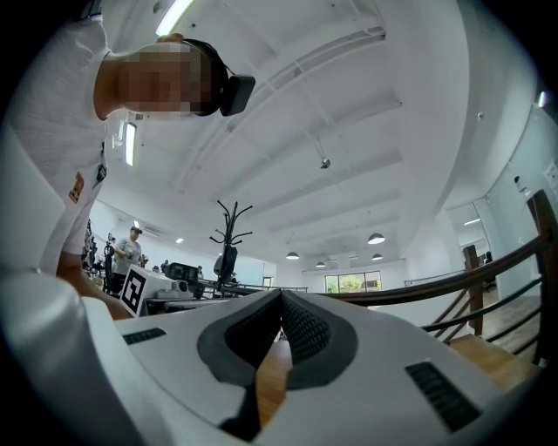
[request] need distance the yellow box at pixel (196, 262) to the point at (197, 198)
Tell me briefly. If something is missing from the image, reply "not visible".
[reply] not visible
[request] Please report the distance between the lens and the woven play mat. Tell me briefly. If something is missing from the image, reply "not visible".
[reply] not visible
